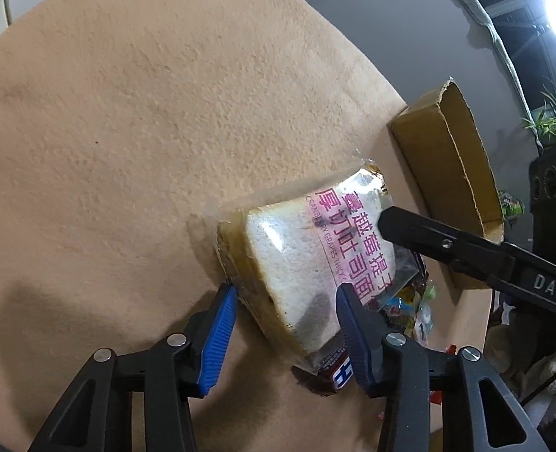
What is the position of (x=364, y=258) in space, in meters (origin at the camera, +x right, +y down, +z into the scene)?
(0.046, 0.017, 0.132)

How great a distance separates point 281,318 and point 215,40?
0.573 ft

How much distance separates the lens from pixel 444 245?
0.333 feet

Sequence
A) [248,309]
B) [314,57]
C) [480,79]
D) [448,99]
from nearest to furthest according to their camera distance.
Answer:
[248,309] → [314,57] → [448,99] → [480,79]

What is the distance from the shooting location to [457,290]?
0.308 metres

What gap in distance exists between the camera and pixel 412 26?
17.02 inches

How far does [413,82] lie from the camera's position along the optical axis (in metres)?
0.582

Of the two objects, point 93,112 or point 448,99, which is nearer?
point 93,112

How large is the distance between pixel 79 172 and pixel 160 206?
0.046 metres

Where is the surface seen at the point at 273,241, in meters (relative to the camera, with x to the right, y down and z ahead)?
(-0.002, 0.007, 0.110)

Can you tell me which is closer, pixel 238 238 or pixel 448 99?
pixel 238 238

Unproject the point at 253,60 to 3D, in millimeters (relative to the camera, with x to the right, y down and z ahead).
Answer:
(-18, -117, 157)

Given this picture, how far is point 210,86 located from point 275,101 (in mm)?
46

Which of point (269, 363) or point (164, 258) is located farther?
point (269, 363)

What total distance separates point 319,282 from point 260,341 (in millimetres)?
53

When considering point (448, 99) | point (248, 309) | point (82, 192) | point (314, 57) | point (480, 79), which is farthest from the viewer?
point (480, 79)

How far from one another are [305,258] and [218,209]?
0.053 metres

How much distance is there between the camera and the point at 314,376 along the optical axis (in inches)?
6.05

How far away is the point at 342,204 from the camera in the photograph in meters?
0.130

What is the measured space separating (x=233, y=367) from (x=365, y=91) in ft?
0.848

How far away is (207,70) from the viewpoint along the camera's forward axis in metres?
0.137

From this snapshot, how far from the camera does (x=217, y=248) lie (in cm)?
13.1

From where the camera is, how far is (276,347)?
0.407ft
